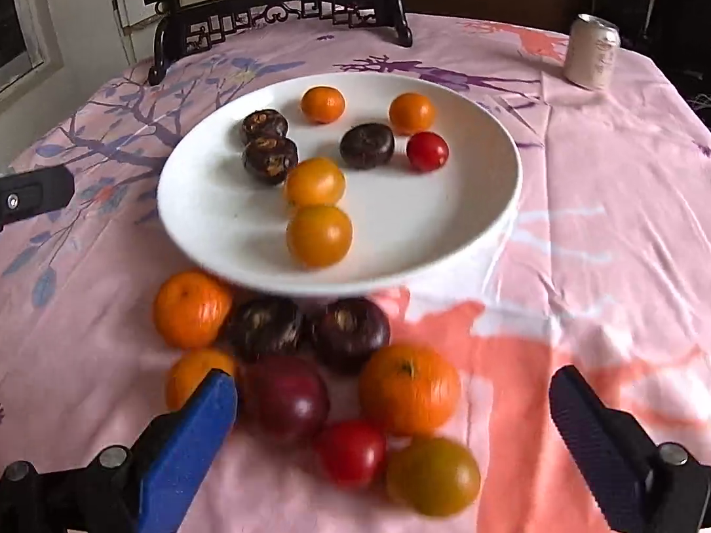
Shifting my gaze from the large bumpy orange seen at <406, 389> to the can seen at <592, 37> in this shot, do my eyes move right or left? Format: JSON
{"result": "right"}
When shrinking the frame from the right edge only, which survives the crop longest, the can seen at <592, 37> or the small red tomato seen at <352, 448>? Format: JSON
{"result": "the small red tomato"}
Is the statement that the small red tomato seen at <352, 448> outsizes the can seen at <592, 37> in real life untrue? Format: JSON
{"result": "yes"}
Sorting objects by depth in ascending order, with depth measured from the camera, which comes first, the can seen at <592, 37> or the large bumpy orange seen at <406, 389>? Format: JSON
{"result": "the large bumpy orange"}
